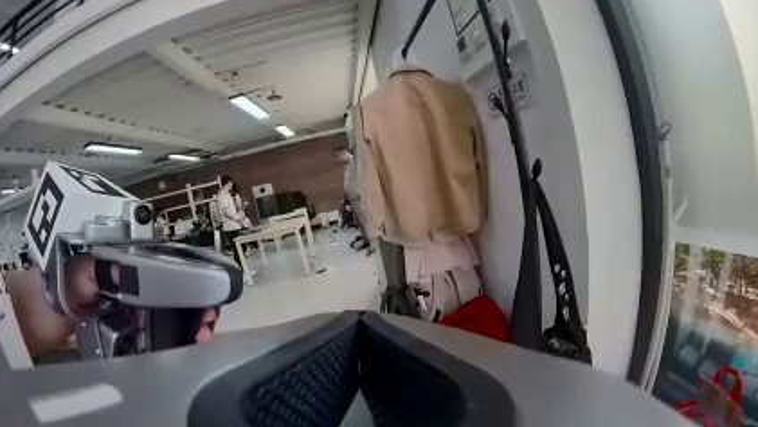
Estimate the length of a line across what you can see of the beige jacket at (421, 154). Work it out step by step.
True size ≈ 75.5 cm
Edge pixels: (417, 68), (425, 239)
Apparent size = √((425 − 417)² + (239 − 68)²) = 171 px
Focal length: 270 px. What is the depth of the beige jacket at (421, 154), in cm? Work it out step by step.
Distance from the camera = focal length × true size / apparent size = 270 × 75.5 / 171 = 119.2 cm
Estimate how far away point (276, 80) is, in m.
3.814
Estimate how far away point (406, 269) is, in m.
1.364
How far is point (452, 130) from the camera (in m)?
1.108
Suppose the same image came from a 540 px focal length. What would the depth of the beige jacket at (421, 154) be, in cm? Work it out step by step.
Distance from the camera = focal length × true size / apparent size = 540 × 75.5 / 171 = 238.4 cm
